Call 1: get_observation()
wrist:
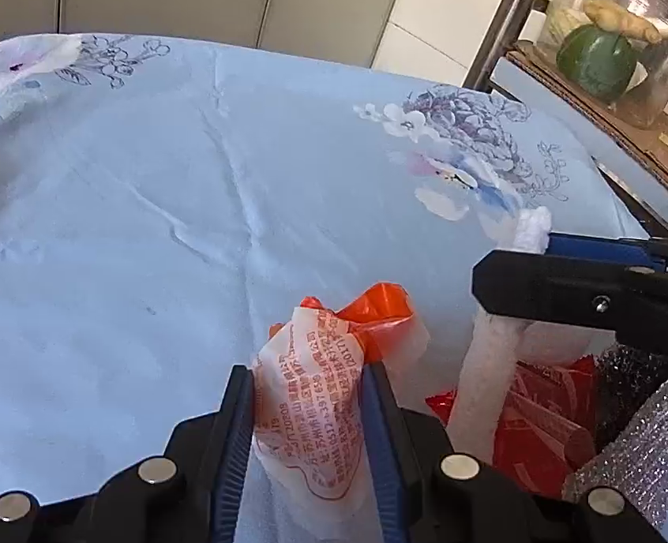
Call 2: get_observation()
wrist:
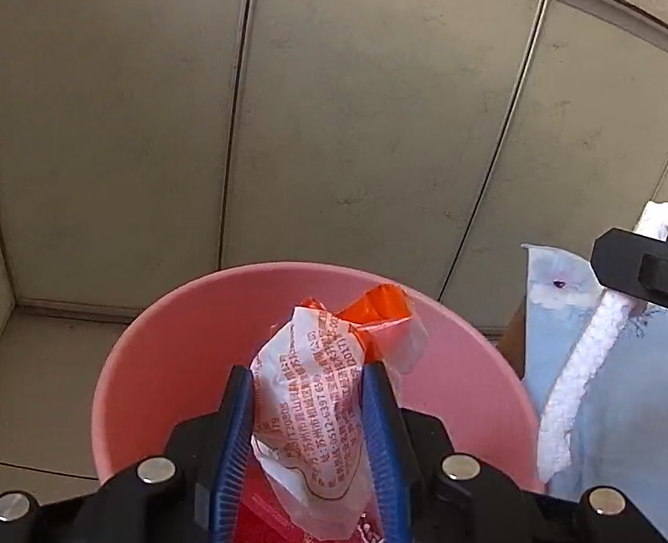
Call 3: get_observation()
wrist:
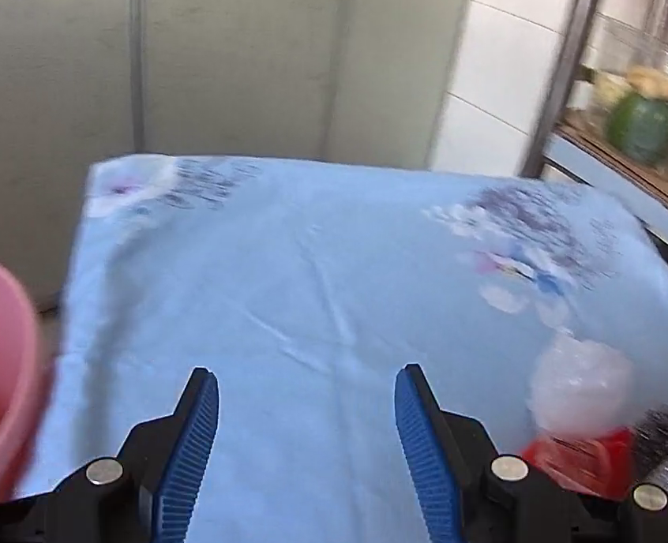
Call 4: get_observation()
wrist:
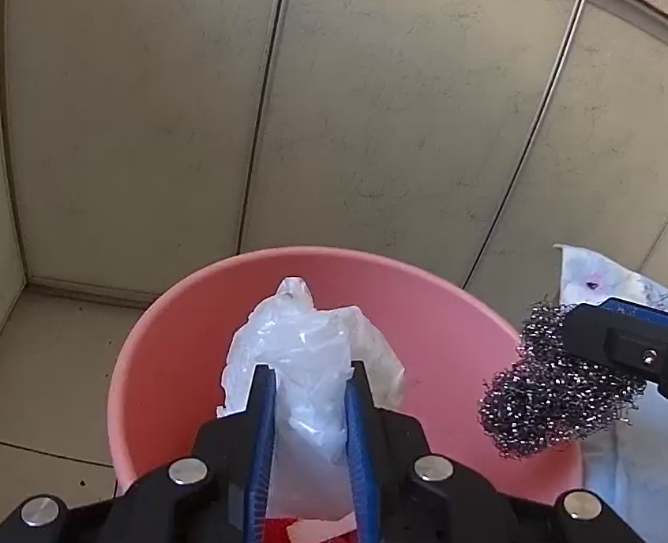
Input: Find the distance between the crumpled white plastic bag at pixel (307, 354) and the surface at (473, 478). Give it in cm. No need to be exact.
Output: 6 centimeters.
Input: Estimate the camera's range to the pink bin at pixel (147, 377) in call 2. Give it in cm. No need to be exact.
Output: 24 centimeters.
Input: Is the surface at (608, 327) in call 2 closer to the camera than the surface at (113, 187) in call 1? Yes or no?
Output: Yes.
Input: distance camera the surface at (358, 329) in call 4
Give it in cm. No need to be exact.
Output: 14 centimeters.
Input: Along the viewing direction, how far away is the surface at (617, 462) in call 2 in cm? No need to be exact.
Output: 24 centimeters.
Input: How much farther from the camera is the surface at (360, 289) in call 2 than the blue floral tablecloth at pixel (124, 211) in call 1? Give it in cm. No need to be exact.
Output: 9 centimeters.
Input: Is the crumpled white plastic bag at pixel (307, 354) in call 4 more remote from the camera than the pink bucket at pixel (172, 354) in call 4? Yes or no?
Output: No.
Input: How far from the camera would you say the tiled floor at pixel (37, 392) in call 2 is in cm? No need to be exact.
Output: 65 centimeters.
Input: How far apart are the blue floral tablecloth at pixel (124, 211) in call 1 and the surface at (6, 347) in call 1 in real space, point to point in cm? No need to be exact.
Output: 9 centimeters.
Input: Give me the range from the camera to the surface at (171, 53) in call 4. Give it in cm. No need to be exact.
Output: 55 centimeters.
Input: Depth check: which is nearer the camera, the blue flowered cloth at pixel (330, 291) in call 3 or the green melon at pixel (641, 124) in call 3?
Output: The blue flowered cloth.
